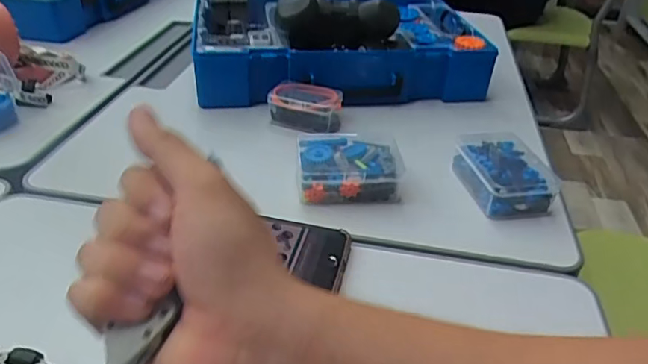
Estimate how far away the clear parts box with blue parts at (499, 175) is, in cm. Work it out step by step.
Endpoints: (455, 175), (556, 175)
Real span ~ 9.6 cm
Apparent span = 556 - 455 = 101 px
Focal length ~ 530 px
Depth = focal length * real span / apparent span = 530 * 9.6 / 101 = 50.4 cm
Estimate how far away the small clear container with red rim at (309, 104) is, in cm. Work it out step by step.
Endpoints: (267, 101), (341, 112)
Real span ~ 8.4 cm
Apparent span = sqrt((341 - 267)**2 + (112 - 101)**2) = 75 px
Depth = focal length * real span / apparent span = 530 * 8.4 / 75 = 59.4 cm
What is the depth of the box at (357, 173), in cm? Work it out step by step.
Endpoints: (297, 168), (404, 168)
Real span ~ 9.9 cm
Apparent span = 404 - 297 = 107 px
Depth = focal length * real span / apparent span = 530 * 9.9 / 107 = 49.0 cm
